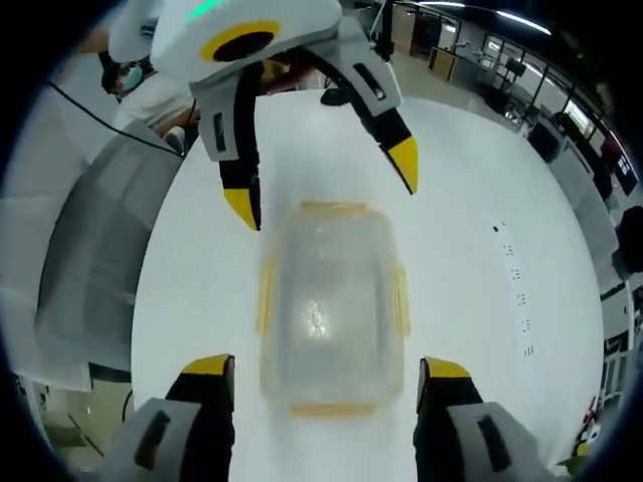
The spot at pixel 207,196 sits 0.31 m from the camera.
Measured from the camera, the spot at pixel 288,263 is 0.25 m away.
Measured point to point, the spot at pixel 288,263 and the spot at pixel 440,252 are 0.20 m apart.
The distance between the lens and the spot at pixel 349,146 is 0.35 m.
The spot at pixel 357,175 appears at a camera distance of 0.31 m.
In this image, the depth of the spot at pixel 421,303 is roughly 0.23 m.
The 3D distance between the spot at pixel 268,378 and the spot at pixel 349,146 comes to 0.38 m.
